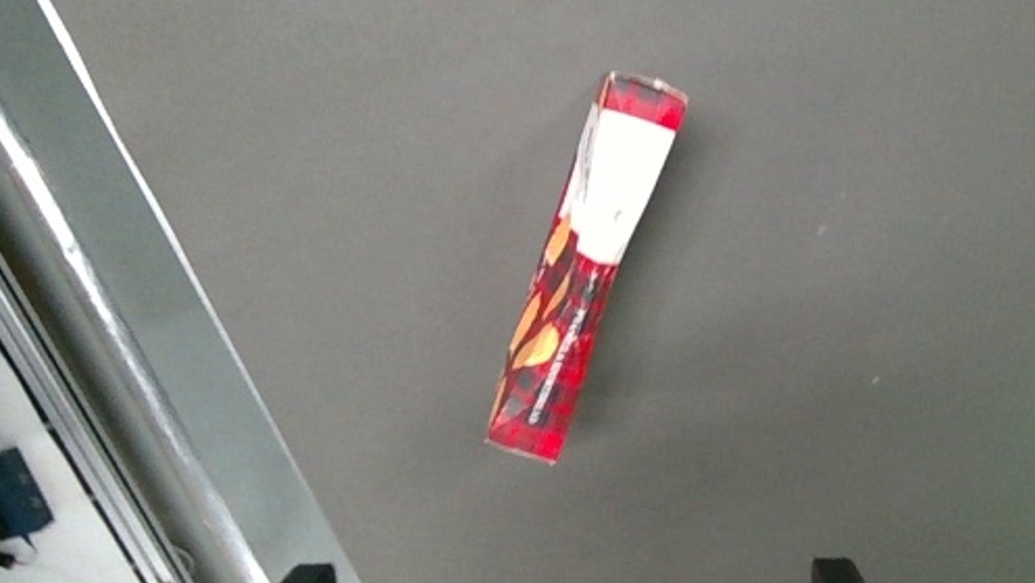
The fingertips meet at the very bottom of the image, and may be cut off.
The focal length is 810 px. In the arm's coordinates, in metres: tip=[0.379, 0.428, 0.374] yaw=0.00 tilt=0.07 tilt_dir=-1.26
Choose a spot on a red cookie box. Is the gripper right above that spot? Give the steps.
Red cookie box: pixel (586, 265)
Going straight down, the gripper lands at: (591, 299)
Gap right in the picture ~ -0.002 m
Gap up in the picture ~ 0.017 m
Picture right, in the arm's axes = (cos(yaw), sin(yaw)) = (cos(0.00), sin(0.00)) = (1.000, 0.000)
Picture up, in the arm's axes = (-sin(yaw), cos(yaw)) = (0.000, 1.000)
Move = gap right * picture right + gap up * picture up = -0.002 * (1.000, 0.000) + 0.017 * (0.000, 1.000) = (-0.002, 0.017) m
New position = tip + move = (0.379, 0.428) + (-0.002, 0.017) = (0.377, 0.445) m
Length of the move = sqrt((-0.002)**2 + 0.017**2) = 0.017 m
Lined up (within 0.02 m)? 0.017 < 0.02, so yes
